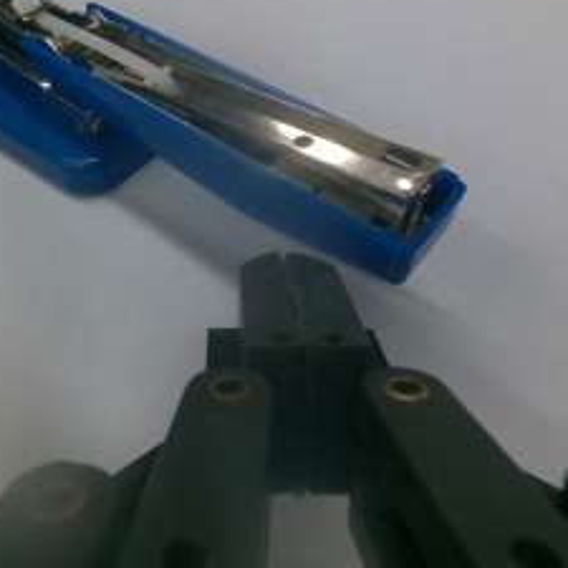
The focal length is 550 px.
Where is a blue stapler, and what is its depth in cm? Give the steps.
Location: (76, 89)
Edges: (60, 185), (133, 24)
Apparent size = √((133 − 60)² + (185 − 24)²) = 177 px
Physical size ≈ 4.7 cm
Distance = focal length × physical size ÷ apparent size = 550 × 4.7 ÷ 177 = 14.6 cm
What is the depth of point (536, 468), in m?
0.11
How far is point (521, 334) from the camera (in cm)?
12.9
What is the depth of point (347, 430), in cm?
7.6
